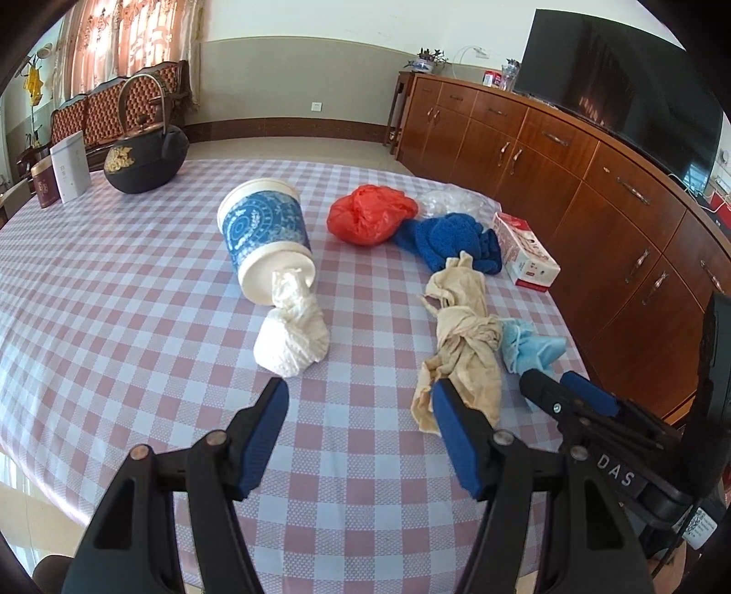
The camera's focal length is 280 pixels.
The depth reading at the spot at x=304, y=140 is 208.7 cm.
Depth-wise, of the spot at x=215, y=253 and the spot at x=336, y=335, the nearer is the spot at x=336, y=335.
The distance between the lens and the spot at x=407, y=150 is 183.5 cm.
